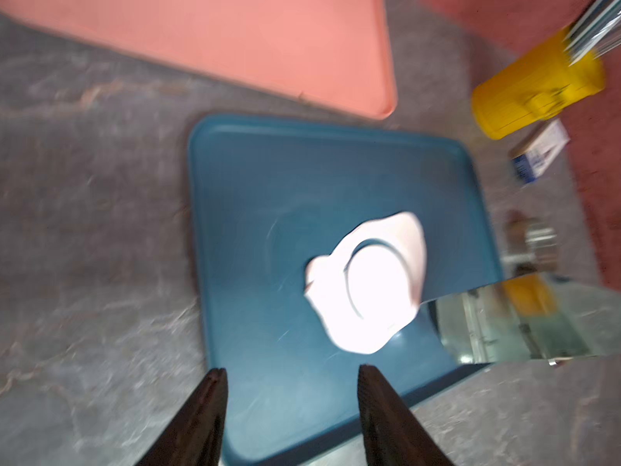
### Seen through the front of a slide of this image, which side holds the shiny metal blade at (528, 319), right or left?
Right.

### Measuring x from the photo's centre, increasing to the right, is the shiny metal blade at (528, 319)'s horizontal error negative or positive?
Positive.

